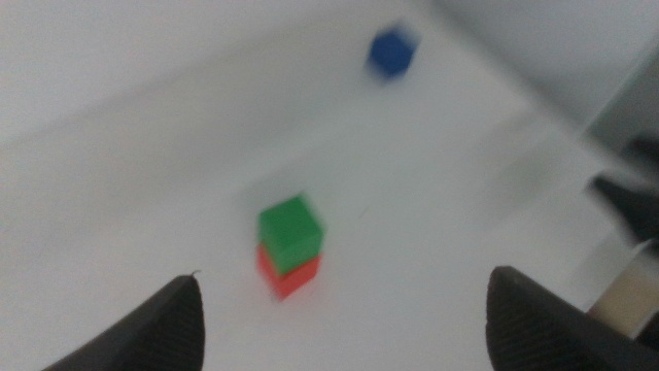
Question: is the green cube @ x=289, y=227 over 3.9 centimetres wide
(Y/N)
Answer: Y

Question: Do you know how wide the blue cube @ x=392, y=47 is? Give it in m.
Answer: 0.068 metres

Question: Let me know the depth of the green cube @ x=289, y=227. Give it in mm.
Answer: 448 millimetres

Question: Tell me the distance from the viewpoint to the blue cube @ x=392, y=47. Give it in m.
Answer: 0.699 metres

